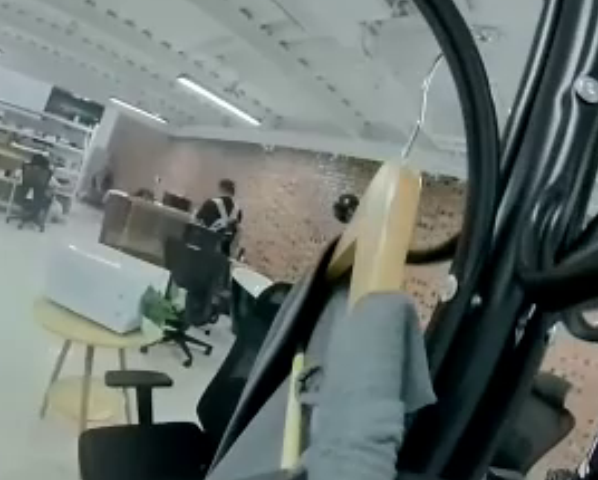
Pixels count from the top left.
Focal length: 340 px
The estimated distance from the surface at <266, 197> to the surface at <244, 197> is 0.500 m.
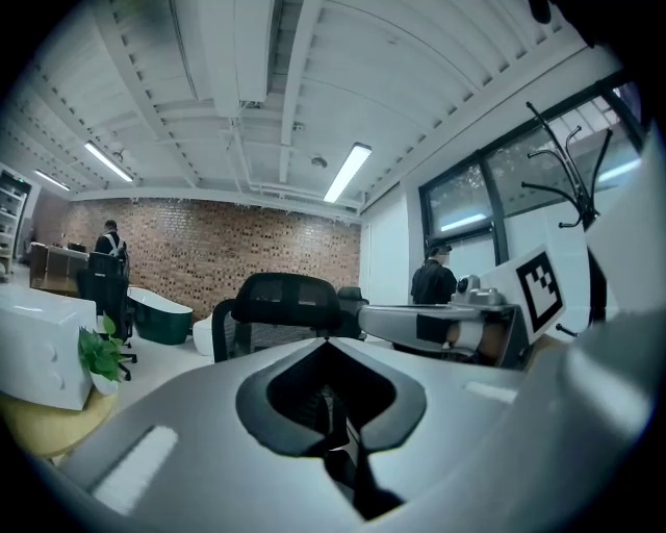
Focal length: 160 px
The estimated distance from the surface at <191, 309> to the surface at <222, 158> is 2.433 m.
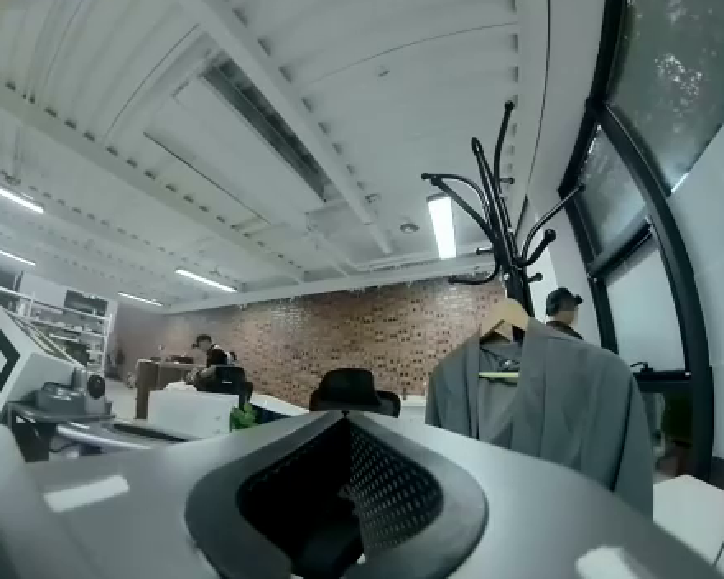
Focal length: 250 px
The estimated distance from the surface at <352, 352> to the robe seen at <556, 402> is 3.520 m.
